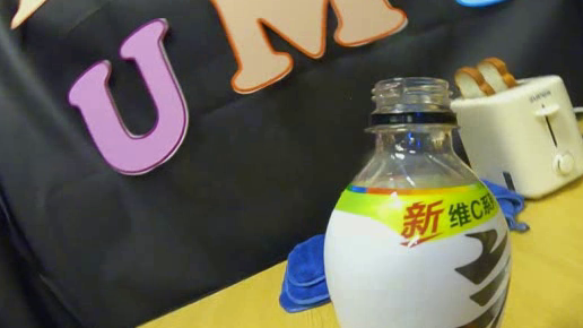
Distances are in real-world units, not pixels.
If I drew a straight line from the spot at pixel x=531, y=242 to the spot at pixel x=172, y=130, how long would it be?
64.0 centimeters
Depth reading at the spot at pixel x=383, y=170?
9.7 centimeters
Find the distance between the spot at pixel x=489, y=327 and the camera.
8.1 centimeters
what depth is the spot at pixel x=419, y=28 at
63.3 centimeters
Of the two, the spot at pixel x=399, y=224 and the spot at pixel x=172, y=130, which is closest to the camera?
The spot at pixel x=399, y=224
